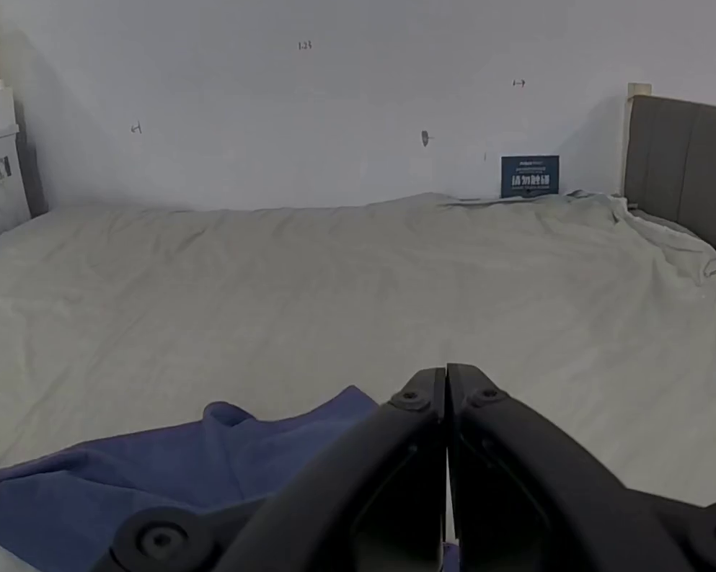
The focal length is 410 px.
- Distance (the spot at 479,96, the spot at 361,292) (metres): 0.703
- proximity winner the spot at 218,396 vs the spot at 264,4: spot at 218,396
- the spot at 503,216/the spot at 608,233 farther from lens: spot at 503,216
- lens-to-spot at 361,292 distance (metres): 0.701
- camera-to-spot at 479,96 distance (metres): 1.018
- the spot at 238,212 distance to camera (metres): 1.187
